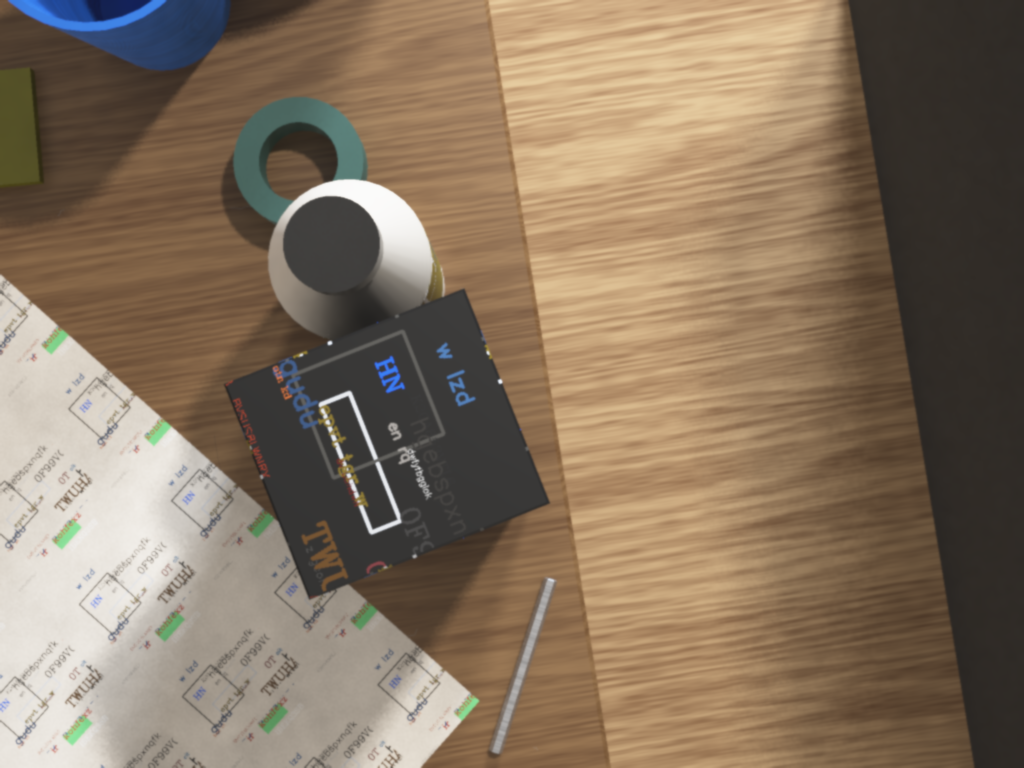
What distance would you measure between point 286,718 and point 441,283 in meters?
0.191

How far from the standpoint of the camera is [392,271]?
19.81 inches

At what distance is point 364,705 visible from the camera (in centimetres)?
63.8

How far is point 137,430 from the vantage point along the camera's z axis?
640mm

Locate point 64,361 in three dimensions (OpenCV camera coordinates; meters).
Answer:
(-0.186, -0.009, 0.641)

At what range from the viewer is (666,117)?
4.703 ft

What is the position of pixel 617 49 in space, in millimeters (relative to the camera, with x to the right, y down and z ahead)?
(98, -310, 1435)

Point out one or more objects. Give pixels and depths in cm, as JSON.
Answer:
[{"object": "box", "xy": [386, 443], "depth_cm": 44.4}, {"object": "bottle", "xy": [351, 258], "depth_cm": 47.5}]

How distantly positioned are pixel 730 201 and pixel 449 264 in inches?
32.70

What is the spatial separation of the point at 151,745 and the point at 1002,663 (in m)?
0.853

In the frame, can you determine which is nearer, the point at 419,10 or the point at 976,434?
the point at 419,10

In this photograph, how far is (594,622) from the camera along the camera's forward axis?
1.424 meters

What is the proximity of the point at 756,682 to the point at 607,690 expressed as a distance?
13.7 cm

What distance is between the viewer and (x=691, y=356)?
56.25 inches

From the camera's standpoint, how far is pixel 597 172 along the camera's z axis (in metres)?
1.432

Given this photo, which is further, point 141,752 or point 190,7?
point 141,752

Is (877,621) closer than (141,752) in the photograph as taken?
No

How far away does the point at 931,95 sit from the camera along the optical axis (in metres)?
1.227
